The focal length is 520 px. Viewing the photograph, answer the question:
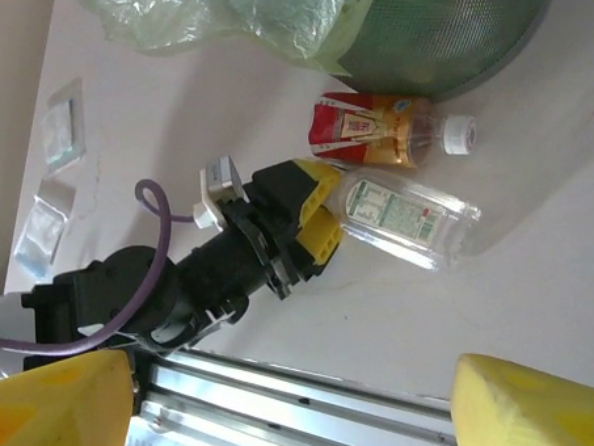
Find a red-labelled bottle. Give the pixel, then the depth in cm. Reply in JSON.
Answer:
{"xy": [371, 129], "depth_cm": 40.6}

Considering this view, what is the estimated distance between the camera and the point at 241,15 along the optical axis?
0.745ft

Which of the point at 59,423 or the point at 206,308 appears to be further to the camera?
the point at 206,308

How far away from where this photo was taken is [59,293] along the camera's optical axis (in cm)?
37.9

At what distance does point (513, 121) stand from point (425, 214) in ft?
0.365

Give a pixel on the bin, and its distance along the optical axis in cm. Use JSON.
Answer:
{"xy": [464, 22], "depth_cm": 33.2}

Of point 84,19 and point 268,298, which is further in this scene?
point 84,19

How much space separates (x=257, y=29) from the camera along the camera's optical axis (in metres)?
0.238

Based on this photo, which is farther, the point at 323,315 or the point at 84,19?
the point at 84,19

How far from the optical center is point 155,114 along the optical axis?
64.6cm

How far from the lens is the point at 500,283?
1.293 feet

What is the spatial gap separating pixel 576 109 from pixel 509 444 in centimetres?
37.1

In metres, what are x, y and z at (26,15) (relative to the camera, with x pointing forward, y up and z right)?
(0.856, 0.360, -0.469)

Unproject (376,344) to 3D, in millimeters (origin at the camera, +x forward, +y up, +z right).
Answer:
(443, -102, 67)

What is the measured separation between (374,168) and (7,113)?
0.702 metres

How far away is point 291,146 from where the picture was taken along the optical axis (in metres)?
0.519

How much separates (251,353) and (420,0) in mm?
358

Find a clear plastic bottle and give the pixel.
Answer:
(408, 219)

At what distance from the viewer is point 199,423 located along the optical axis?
53.8 centimetres

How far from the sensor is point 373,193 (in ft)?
1.306
